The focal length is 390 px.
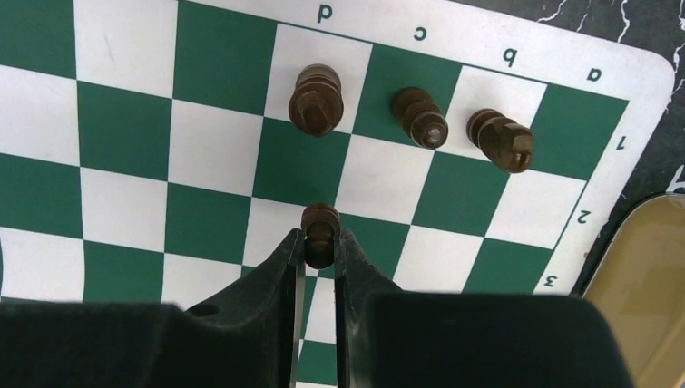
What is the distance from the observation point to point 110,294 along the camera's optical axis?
193mm

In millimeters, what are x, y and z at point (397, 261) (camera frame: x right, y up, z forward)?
(27, -33, 192)

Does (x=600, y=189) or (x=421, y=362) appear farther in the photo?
(x=600, y=189)

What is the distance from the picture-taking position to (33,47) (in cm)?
14.6

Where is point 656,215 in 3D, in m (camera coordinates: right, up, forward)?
(0.140, -0.010, 0.175)

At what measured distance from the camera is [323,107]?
4.30 inches

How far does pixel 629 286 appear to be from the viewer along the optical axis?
7.00 inches

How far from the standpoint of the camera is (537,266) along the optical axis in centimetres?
19.6

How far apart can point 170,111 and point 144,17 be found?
0.116 ft

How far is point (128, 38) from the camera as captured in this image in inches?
5.75

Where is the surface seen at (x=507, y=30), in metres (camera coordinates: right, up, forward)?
(0.064, 0.063, 0.151)

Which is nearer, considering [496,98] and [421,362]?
[421,362]

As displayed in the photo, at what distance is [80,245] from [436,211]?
0.166 m

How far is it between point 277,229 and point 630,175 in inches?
6.47

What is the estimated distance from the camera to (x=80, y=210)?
0.174m

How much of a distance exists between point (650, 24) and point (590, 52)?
0.080 ft

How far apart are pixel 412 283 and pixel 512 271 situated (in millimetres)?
50

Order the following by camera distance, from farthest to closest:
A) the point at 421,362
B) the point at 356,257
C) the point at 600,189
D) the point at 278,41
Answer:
the point at 600,189, the point at 278,41, the point at 356,257, the point at 421,362

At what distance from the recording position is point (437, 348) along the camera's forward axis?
32mm

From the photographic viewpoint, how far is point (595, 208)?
0.605 feet

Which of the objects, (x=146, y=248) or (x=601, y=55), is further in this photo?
(x=146, y=248)

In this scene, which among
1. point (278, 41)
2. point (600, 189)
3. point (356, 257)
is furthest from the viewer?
point (600, 189)
